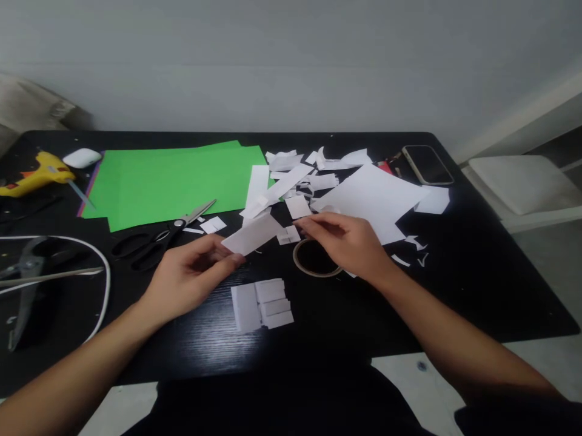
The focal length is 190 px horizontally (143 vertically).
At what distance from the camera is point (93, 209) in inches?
12.67

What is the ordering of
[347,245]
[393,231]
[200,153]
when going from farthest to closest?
[200,153] → [393,231] → [347,245]

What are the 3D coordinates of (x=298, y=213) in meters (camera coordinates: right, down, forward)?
(0.013, -0.011, 0.354)

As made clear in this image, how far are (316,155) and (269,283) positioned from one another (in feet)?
1.178

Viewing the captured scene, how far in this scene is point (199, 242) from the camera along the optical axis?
209mm

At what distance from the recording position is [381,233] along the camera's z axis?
375 millimetres

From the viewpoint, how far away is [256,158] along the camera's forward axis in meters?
0.439

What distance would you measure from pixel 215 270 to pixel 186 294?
0.039 m

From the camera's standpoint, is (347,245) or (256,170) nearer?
(347,245)

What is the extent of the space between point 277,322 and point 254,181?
0.326 meters

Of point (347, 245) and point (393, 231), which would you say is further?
point (393, 231)

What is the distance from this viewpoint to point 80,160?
35.1 cm

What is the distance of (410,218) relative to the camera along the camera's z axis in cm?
41.3

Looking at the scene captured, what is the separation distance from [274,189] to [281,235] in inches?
4.98

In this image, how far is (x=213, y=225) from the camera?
33.3 cm

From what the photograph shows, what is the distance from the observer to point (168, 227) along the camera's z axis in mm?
316

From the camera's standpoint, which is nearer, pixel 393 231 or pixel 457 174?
pixel 393 231

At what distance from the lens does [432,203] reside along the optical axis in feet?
1.325

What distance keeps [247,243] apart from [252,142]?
641mm

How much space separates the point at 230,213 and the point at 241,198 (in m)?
0.046

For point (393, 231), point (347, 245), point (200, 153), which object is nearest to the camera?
point (347, 245)

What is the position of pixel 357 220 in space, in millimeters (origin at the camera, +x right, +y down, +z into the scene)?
(81, 4, 242)

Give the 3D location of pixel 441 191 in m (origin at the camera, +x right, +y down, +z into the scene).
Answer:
(0.297, -0.071, 0.403)
